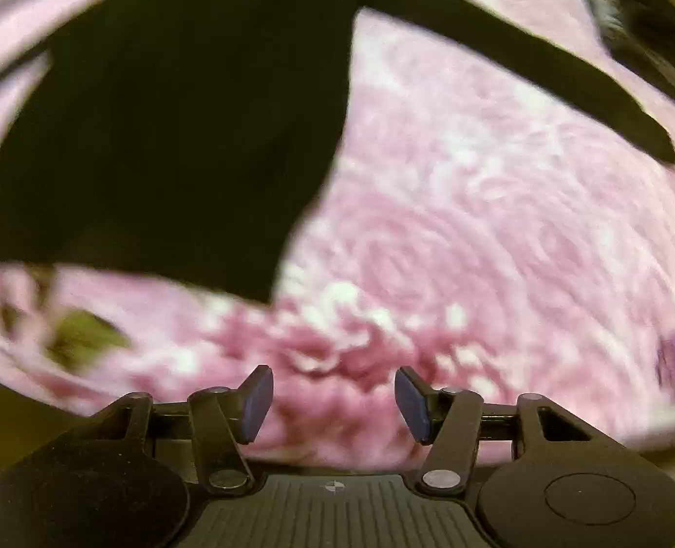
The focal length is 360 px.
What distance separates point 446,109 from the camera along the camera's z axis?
0.284m

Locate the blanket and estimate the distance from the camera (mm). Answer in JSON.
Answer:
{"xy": [505, 267], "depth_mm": 231}

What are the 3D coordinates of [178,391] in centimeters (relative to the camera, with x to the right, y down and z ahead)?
(-10.3, 7.5, 21.0)

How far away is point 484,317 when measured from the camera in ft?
0.723

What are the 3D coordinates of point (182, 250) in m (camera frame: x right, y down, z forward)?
(-0.106, -0.016, 0.233)

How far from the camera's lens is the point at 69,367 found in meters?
0.214

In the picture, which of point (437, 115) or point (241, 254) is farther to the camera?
point (437, 115)

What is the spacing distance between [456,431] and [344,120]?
0.258 m

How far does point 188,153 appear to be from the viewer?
256mm

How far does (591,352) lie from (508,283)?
85mm

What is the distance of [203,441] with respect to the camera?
0.067 meters

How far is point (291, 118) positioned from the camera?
0.891 feet

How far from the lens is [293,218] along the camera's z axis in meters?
0.243

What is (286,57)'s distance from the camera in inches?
11.81

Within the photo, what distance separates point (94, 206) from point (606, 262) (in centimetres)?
41.4

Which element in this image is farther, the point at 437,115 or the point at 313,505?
the point at 437,115

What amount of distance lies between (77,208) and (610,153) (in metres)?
0.497

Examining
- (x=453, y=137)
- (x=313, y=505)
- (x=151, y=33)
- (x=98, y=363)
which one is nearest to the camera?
(x=313, y=505)
